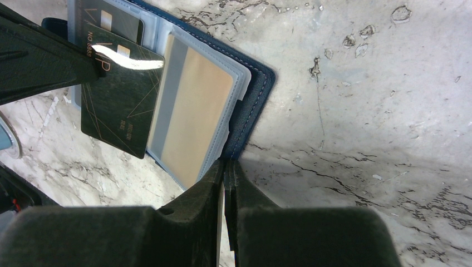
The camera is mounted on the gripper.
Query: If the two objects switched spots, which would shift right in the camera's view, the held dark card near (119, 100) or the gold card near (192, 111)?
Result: the held dark card
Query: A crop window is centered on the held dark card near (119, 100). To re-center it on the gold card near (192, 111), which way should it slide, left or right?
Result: right
